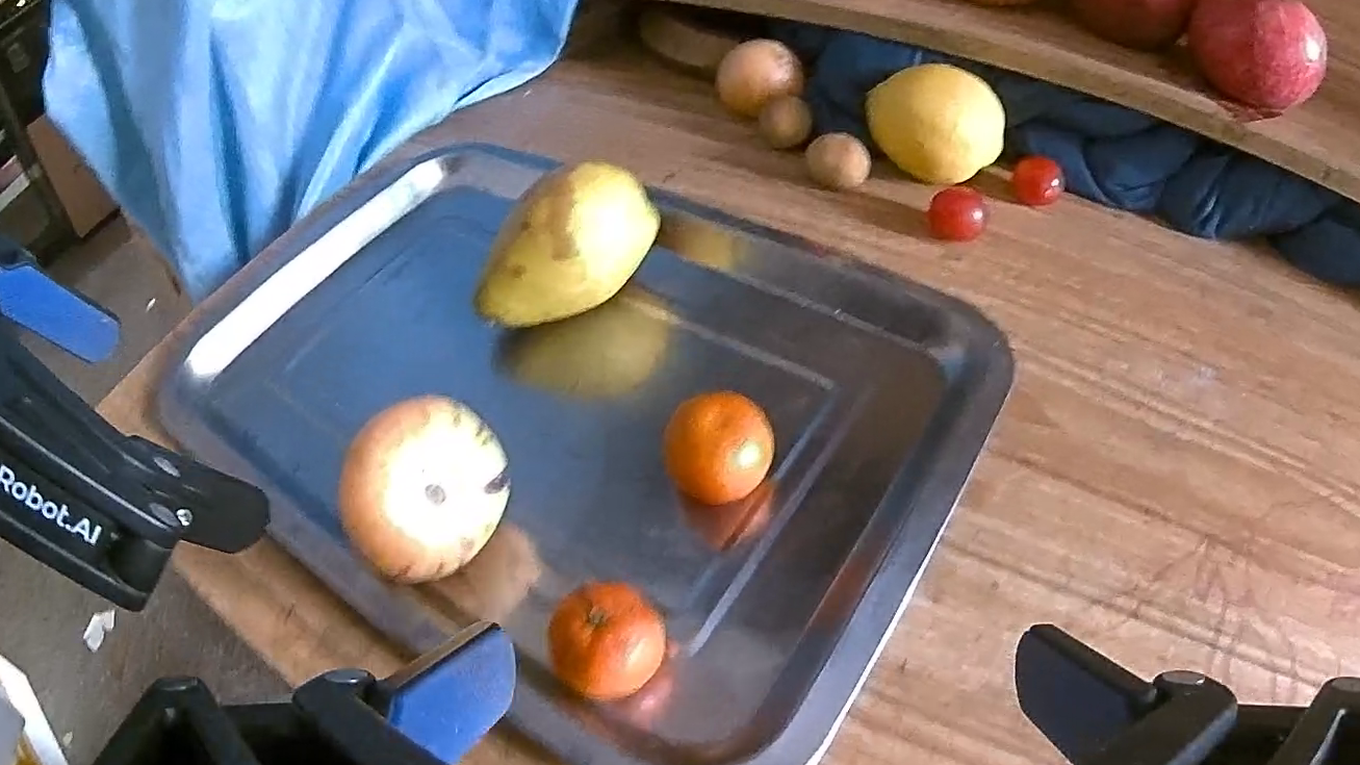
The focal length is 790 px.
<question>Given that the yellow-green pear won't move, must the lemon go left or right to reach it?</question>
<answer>left</answer>
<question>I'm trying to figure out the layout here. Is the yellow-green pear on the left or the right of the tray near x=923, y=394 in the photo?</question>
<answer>left</answer>
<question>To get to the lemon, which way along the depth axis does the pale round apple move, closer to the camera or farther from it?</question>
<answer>farther</answer>
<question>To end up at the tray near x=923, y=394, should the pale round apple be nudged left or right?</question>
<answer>right</answer>
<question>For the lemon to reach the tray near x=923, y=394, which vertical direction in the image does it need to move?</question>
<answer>down</answer>
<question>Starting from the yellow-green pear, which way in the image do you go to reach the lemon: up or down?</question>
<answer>up</answer>
